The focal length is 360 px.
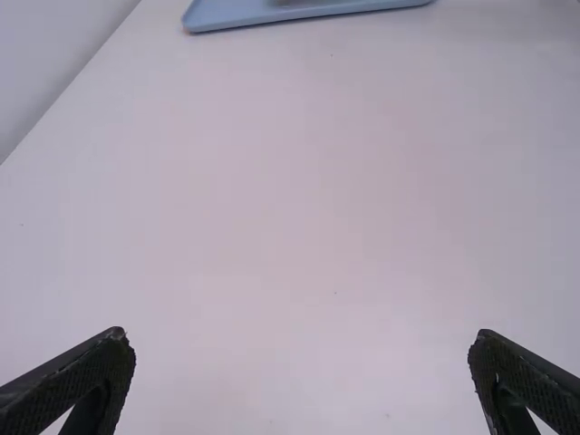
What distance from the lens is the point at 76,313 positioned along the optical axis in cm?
27.0

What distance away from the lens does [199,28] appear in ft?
1.71

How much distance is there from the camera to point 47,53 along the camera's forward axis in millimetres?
495

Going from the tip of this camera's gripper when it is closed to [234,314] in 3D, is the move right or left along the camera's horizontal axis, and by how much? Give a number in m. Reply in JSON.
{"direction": "left", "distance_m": 0.045}

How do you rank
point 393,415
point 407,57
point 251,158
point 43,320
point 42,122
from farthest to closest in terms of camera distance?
1. point 42,122
2. point 407,57
3. point 251,158
4. point 43,320
5. point 393,415

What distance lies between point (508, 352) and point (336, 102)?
33.0 centimetres

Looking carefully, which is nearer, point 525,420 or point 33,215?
point 525,420

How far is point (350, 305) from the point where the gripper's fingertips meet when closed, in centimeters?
14.8

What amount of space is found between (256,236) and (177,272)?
0.07 m

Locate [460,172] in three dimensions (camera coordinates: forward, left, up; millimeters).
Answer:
(289, -134, 40)

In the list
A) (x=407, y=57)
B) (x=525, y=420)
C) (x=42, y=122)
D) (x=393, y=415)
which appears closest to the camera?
(x=525, y=420)

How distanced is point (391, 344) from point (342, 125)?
0.21 meters

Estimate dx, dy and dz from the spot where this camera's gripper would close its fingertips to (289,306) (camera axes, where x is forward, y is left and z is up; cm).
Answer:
(15.0, 0.6, -2.5)

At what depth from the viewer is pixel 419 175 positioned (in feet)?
0.96

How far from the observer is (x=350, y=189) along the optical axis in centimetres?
29.7

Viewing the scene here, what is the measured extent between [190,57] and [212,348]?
1.346 feet

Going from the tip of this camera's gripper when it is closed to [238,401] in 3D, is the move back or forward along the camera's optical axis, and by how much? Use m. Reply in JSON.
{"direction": "forward", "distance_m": 0.118}

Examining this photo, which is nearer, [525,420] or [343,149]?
[525,420]

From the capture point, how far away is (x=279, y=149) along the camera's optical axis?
0.34 meters

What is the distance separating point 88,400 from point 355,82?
1.241 feet

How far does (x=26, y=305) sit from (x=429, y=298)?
0.31 metres

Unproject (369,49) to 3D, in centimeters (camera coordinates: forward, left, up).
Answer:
(42.2, -8.6, 20.6)

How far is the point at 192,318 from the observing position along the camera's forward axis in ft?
0.82

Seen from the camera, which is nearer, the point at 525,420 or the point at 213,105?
the point at 525,420

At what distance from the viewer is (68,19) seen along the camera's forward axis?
1.740 feet

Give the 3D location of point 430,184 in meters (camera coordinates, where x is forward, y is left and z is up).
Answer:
(0.287, -0.107, 0.030)

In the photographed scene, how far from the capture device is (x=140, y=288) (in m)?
0.27
